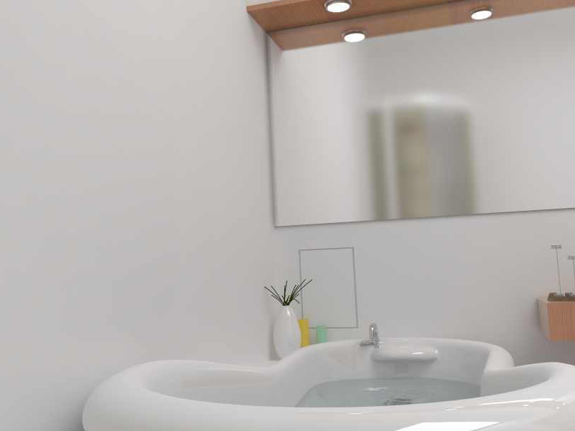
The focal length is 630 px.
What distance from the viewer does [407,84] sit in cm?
266

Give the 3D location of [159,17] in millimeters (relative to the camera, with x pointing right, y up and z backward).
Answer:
(-374, 581, -1821)

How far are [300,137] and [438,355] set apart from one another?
1069mm

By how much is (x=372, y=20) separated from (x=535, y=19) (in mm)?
650

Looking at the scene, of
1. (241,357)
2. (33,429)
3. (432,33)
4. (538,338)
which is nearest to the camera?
(33,429)

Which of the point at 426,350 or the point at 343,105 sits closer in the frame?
the point at 426,350

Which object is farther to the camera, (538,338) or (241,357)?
(538,338)

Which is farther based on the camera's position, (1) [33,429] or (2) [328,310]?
(2) [328,310]

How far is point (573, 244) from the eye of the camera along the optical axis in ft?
8.03

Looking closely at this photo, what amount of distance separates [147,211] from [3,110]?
0.57 m

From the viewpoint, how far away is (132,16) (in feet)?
5.45

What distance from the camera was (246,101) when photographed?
2519 millimetres

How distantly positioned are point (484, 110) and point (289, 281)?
107 centimetres

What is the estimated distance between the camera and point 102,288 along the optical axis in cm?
145

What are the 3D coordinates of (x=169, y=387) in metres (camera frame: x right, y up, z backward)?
(-0.27, -0.39, -1.42)

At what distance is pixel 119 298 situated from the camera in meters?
1.52

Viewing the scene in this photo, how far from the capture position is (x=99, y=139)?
1.47 meters

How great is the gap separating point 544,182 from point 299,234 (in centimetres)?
100

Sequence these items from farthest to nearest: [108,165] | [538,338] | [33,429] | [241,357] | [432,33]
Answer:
1. [432,33]
2. [538,338]
3. [241,357]
4. [108,165]
5. [33,429]

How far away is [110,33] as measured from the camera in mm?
1548

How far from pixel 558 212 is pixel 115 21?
1.79 meters

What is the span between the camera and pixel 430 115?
262 centimetres

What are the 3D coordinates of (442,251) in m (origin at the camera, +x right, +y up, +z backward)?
(0.62, -0.15, -2.58)
